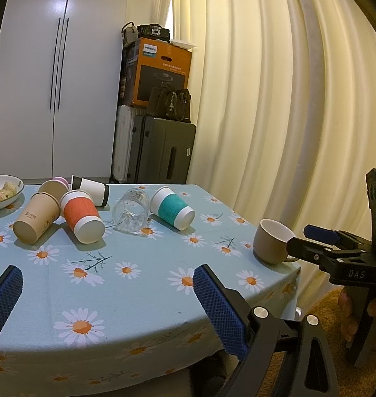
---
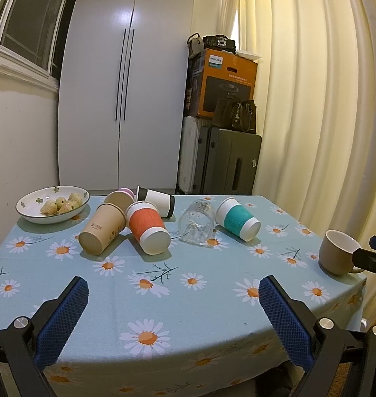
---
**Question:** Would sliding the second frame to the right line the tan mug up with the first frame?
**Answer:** no

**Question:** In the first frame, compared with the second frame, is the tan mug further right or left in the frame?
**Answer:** left

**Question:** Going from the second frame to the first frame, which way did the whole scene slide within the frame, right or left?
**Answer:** left

